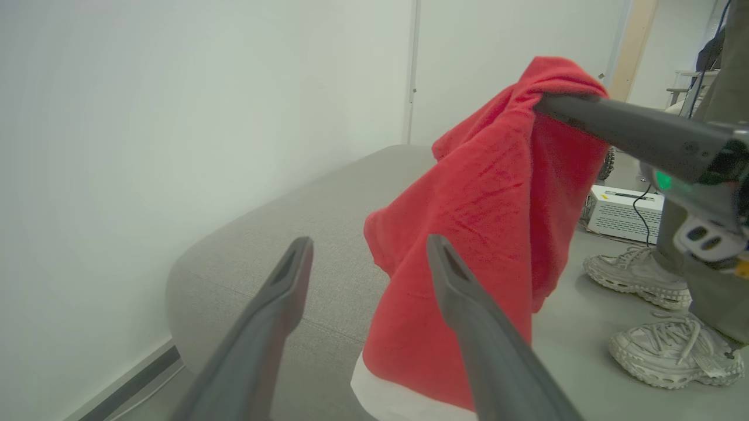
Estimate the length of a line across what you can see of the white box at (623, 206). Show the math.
Actual span ≈ 20.0 cm
Endpoints: (616, 237), (627, 190)
Span in the image = √((627 - 616)² + (237 - 190)²) = 48 px
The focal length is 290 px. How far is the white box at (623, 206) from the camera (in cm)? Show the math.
Depth = focal length × actual span / span in the image = 290 × 20.0 / 48 = 120.8 cm
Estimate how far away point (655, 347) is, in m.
0.617
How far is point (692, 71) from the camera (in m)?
2.772
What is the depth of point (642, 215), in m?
1.118
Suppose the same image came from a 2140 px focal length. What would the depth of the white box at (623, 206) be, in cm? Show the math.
Depth = focal length × actual span / span in the image = 2140 × 20.0 / 48 = 891.7 cm
